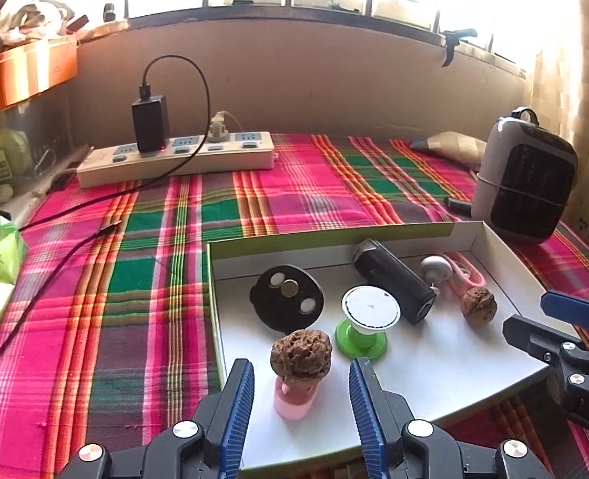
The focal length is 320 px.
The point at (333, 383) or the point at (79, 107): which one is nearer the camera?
The point at (333, 383)
